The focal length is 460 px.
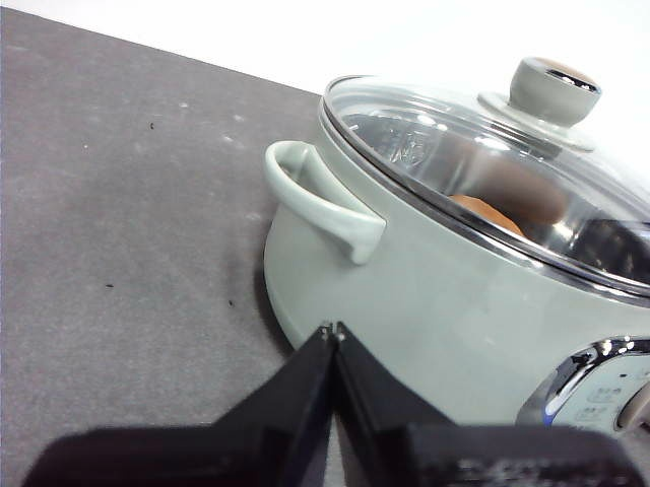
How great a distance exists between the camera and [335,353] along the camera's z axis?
0.110 meters

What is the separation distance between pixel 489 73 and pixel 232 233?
66.0 centimetres

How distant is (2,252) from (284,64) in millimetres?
560

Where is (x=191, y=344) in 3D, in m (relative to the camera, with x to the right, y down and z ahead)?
(-0.079, 0.056, 0.260)

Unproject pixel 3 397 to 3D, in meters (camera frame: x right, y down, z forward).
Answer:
(-0.145, 0.068, 0.203)

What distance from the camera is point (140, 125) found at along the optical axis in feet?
1.486

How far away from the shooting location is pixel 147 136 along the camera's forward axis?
0.438m

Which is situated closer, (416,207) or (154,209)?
(416,207)

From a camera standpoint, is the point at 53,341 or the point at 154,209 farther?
the point at 154,209

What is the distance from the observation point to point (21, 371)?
21.5 centimetres

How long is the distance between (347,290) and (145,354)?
0.376ft

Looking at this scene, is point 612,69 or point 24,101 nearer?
point 24,101

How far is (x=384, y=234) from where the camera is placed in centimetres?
20.0

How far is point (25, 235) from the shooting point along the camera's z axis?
284 mm

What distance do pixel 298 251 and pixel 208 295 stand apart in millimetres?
83

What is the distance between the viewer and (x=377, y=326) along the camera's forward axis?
0.215 m

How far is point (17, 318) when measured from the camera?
0.237 metres

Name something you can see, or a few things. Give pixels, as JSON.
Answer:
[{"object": "potato", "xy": [486, 214]}]
